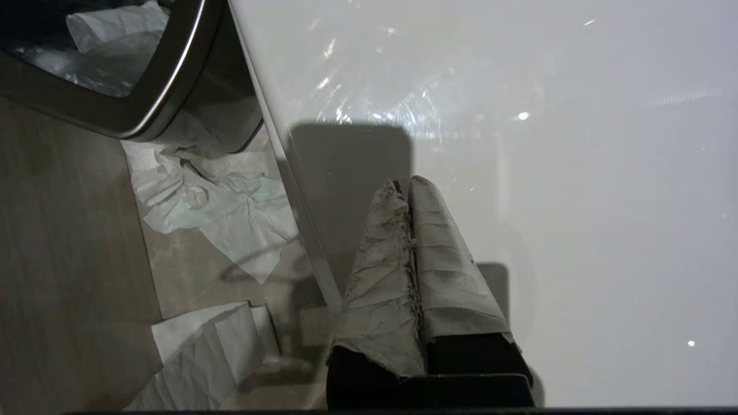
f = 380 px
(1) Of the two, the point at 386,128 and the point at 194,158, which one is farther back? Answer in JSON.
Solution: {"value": "point at 194,158"}
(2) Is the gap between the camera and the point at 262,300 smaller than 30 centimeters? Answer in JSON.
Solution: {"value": false}
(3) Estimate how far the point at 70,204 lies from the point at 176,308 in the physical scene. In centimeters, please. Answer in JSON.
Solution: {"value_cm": 24}
